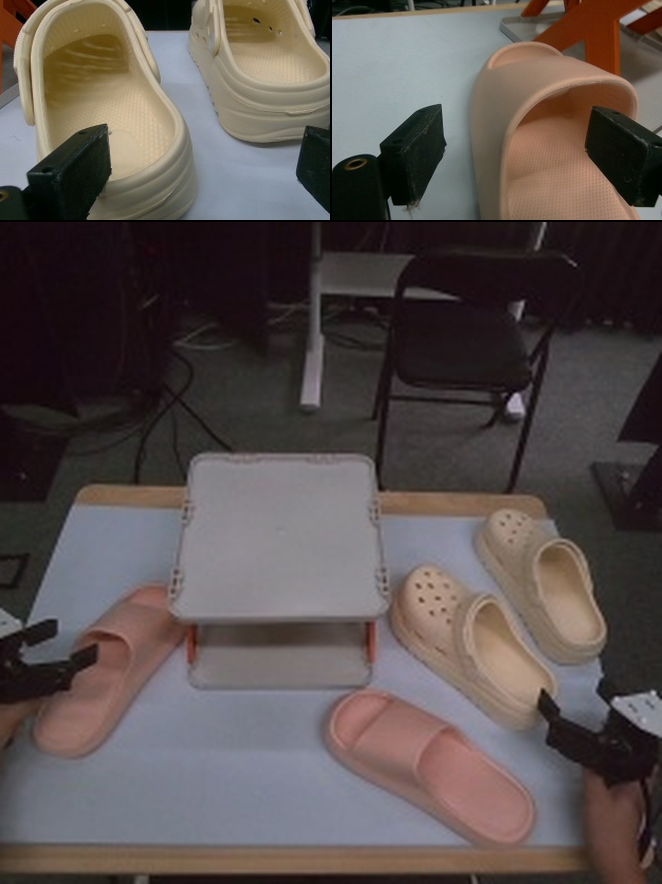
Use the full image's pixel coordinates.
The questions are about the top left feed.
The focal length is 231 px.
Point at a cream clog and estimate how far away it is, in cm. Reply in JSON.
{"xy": [115, 131], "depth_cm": 15.5}
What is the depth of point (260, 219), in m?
0.132
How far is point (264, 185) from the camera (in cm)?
14.9
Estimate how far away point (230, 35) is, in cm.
30.4
